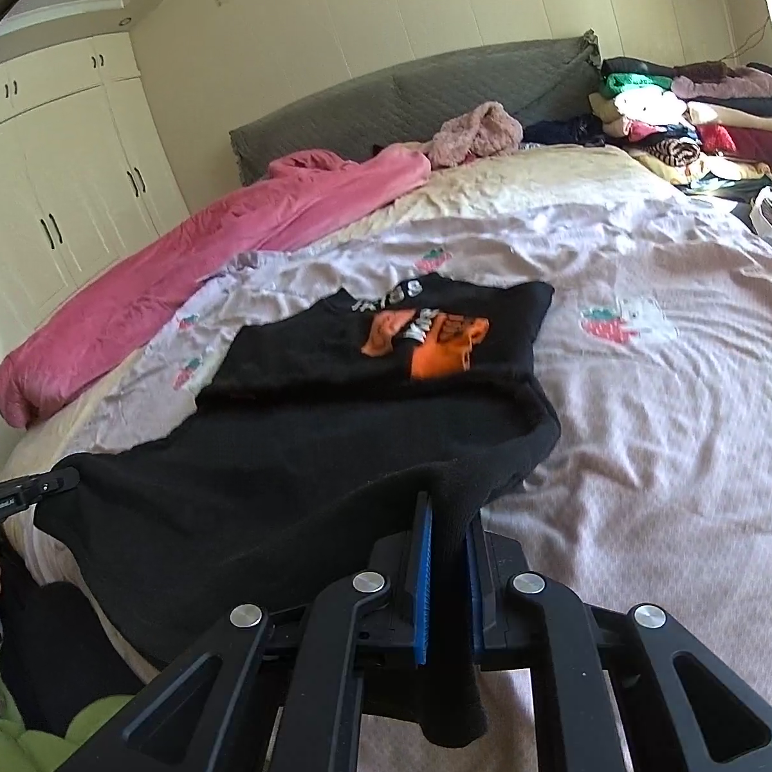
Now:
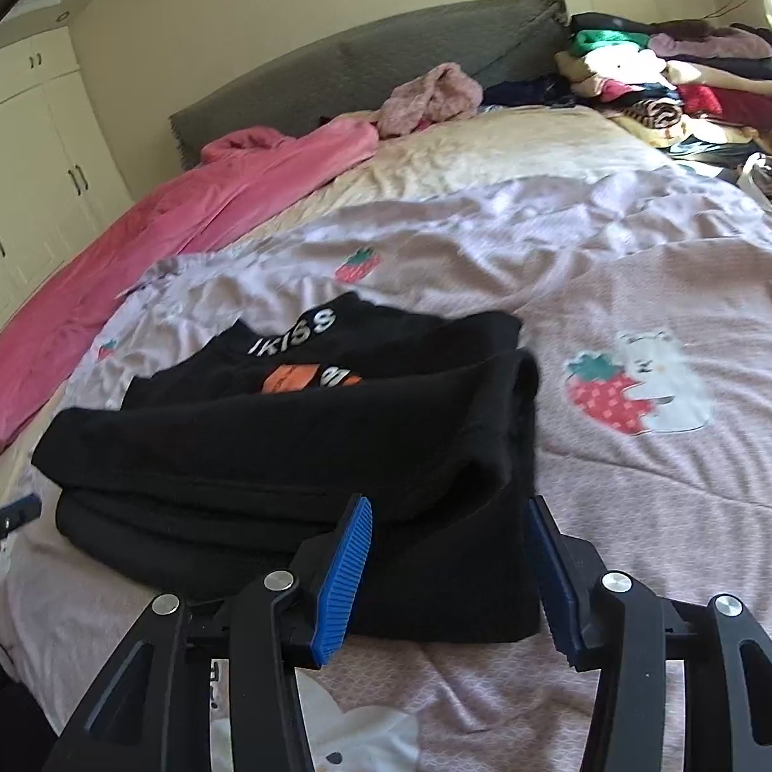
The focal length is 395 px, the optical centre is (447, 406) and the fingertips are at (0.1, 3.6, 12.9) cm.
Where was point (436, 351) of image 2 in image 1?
[499, 302]
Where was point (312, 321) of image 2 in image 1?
[406, 288]
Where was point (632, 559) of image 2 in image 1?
[622, 394]
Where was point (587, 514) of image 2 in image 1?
[593, 375]
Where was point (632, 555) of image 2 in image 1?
[622, 393]
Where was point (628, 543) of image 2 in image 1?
[619, 388]
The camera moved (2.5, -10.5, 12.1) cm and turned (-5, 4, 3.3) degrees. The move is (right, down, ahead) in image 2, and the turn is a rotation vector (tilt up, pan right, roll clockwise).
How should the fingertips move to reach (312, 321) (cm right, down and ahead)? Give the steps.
Same point in image 1: (406, 288)
Lens distortion: small
Without the rotation = (406, 288) rotated by (5, -4, -3.3) degrees = (368, 251)
Shift in y = 251 - 321 = -70 px
Pixels from centre = 251 - 406 = -155 px
Depth = (focal length · move down - pixels from centre · move ahead) / shift = (395 · (-10.5) - (-155) · 12.1) / (-70) = (-4147.5 - (-1875.5)) / (-70) = -2272 / (-70) = 32.5 cm
Right of the camera ≈ -11.7 cm
Down from the camera ≈ -7.4 cm
Offset = (right, down, depth) - fingertips = (-11.7, -7.4, 32.5) - (0.1, 3.6, 12.9) = (-11.8, -11.0, 19.6) cm
If I closed now, would that point be between the fingertips? no
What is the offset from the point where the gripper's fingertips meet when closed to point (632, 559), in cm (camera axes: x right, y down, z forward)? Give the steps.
Same point in image 1: (622, 394)
Lens distortion: too large to triangulate
Depth ≈ 15.1 cm
Right of the camera ≈ 8.2 cm
Down from the camera ≈ 6.7 cm
Offset = (right, down, depth) - fingertips = (8.2, 6.7, 15.1) - (0.1, 3.6, 12.9) = (8.1, 3.1, 2.2) cm
If I closed now, would that point be between the fingertips? no
